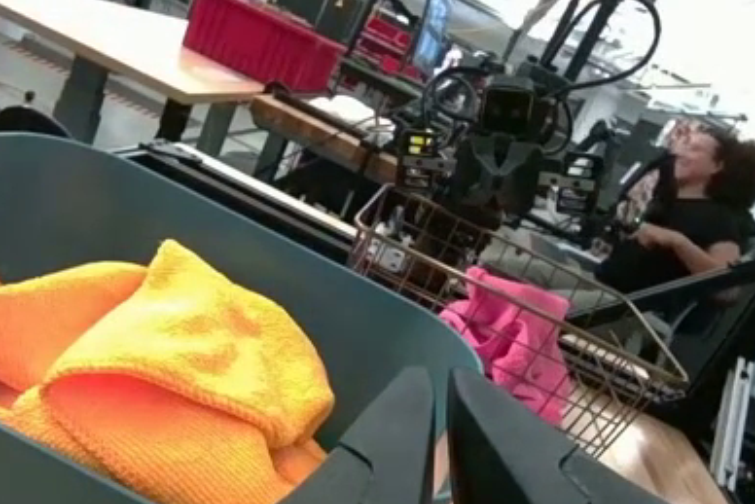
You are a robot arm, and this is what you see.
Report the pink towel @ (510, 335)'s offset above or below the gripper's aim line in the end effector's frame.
Go 16.4 cm down.
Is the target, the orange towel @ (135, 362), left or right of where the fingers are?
I'd say left.
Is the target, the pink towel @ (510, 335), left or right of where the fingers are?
I'd say right.
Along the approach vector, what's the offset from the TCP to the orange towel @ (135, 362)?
It's 11.5 cm.
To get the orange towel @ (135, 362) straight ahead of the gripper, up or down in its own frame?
You'd move down.
